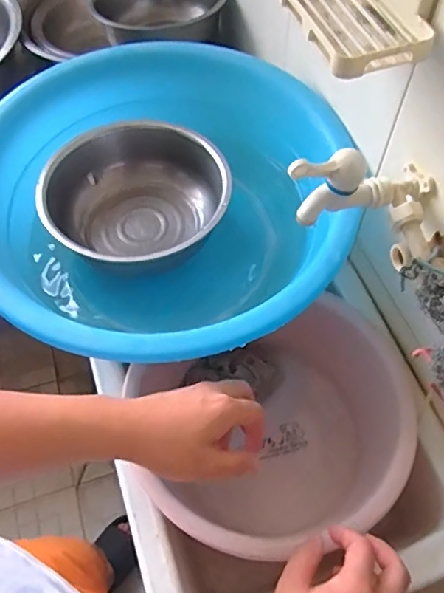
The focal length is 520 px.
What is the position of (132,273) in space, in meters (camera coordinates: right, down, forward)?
(-0.099, -0.025, 0.574)

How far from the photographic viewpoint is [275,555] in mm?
476

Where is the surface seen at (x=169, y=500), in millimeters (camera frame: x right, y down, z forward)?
(-52, 202, 516)

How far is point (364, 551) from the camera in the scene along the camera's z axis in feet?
1.345

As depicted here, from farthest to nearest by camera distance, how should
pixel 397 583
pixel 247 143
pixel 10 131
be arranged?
1. pixel 247 143
2. pixel 10 131
3. pixel 397 583

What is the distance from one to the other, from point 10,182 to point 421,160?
17.87 inches

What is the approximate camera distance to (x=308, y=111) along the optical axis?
2.033 ft

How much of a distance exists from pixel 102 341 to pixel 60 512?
999 millimetres

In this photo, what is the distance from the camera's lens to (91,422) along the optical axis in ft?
1.253

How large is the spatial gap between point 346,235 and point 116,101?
0.364m

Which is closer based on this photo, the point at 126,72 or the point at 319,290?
the point at 319,290

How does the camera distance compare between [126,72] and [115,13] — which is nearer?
[126,72]

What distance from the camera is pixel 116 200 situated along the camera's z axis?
67.2 cm

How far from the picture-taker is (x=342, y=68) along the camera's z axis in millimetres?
385

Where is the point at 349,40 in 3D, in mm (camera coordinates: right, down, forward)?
(103, -206, 416)

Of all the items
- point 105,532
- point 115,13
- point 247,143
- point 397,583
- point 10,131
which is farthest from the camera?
point 105,532

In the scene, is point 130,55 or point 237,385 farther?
point 130,55

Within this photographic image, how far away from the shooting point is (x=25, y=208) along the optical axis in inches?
24.59

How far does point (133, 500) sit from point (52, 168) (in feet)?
1.267

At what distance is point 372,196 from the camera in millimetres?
466

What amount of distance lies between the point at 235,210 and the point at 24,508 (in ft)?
3.268

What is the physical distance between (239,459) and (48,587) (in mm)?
243

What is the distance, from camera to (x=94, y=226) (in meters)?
0.673
